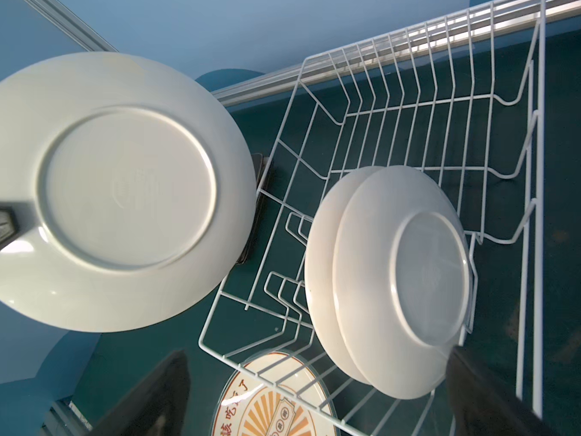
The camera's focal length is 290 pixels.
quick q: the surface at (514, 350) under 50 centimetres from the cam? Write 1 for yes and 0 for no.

1

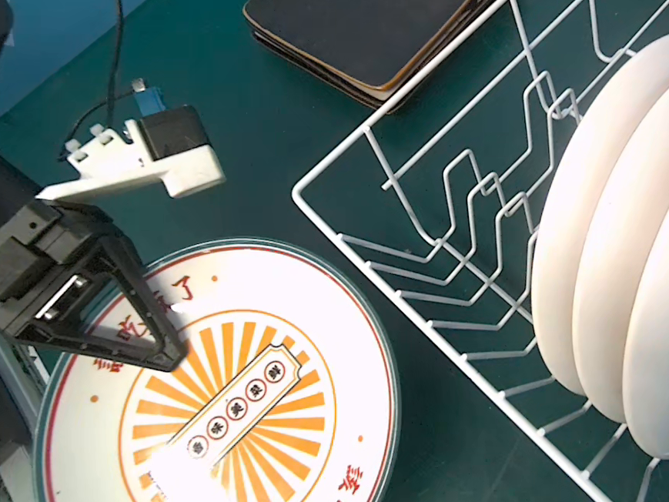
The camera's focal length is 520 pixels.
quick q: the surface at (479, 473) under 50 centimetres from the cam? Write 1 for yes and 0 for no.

1

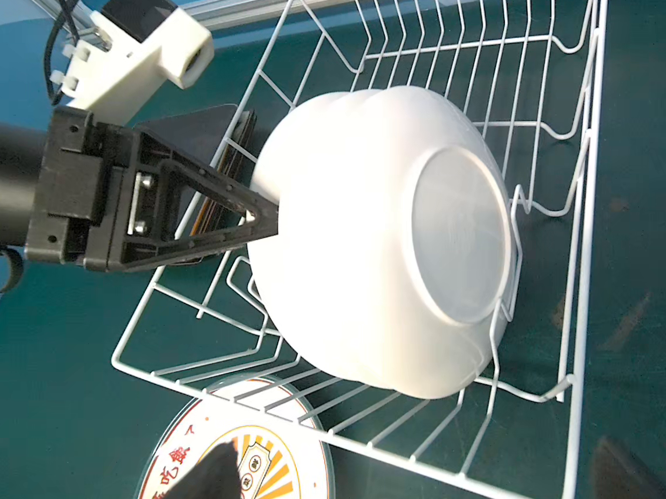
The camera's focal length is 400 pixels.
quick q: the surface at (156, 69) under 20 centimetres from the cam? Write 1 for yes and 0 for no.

0

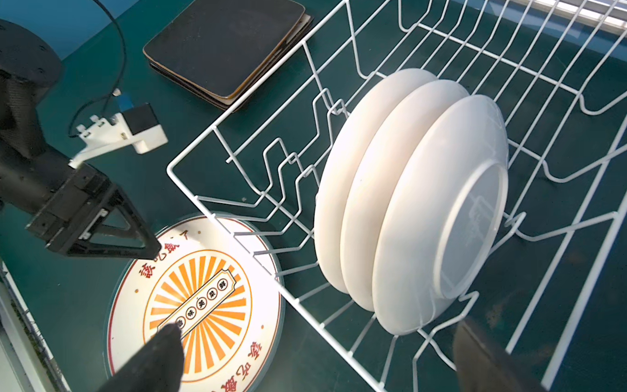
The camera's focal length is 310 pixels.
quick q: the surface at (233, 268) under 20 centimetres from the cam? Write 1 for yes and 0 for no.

0

